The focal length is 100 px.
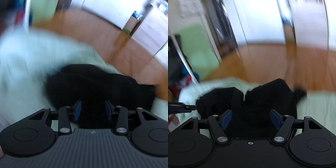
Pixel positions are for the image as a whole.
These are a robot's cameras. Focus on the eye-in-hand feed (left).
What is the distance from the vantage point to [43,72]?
1.169 ft

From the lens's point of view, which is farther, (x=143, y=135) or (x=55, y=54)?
(x=55, y=54)

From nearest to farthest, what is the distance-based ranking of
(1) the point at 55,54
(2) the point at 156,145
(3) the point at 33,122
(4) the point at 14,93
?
(2) the point at 156,145 → (3) the point at 33,122 → (4) the point at 14,93 → (1) the point at 55,54

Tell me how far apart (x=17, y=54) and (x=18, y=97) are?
170 millimetres

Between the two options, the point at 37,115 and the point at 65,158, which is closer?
the point at 65,158

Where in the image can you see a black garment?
(99, 82)

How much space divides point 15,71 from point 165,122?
403 mm

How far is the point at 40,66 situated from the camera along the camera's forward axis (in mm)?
360

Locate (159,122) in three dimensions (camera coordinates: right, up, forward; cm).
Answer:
(6.1, -3.2, 5.7)

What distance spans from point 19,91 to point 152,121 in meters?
0.362

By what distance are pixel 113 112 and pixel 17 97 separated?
1.042 feet

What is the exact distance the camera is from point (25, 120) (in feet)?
0.226

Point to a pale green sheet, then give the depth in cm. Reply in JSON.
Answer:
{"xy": [20, 62], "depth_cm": 30.8}

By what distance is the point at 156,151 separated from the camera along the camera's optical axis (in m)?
0.033

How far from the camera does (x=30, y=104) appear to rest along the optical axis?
0.946 ft

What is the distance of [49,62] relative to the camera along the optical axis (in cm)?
39.3

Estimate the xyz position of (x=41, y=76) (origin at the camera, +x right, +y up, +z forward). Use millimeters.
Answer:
(-163, 28, 345)

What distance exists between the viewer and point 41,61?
1.214 feet

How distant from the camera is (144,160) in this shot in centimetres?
3.2
